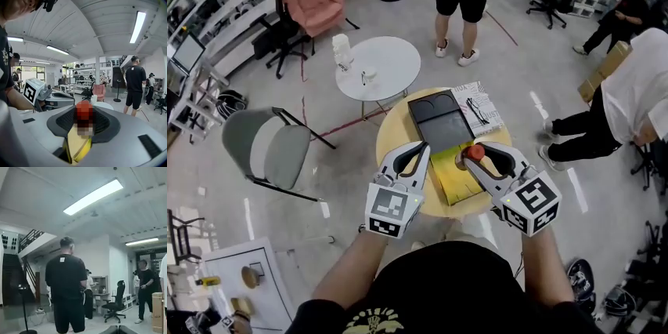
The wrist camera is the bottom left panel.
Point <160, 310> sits 146.8 centimetres from the camera.
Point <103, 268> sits 375.0 centimetres from the camera.
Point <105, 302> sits 308.8 centimetres from the camera.
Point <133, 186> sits 186.1 centimetres from the camera.
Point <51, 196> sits 236.9 centimetres from the camera.
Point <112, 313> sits 282.4 centimetres from the camera.
